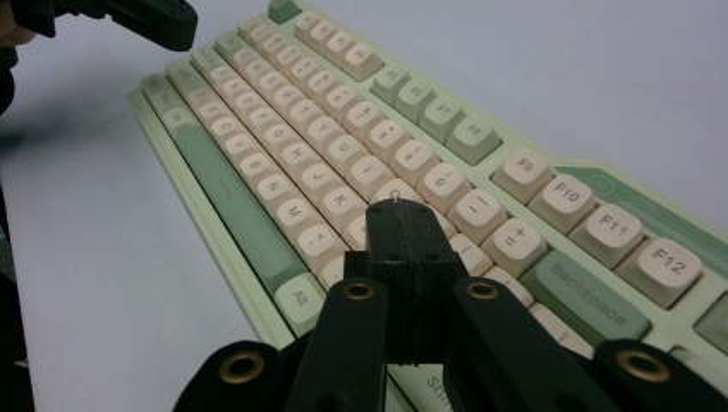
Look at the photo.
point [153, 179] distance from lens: 0.23 m
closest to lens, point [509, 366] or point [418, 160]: point [509, 366]
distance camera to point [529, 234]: 0.13 m
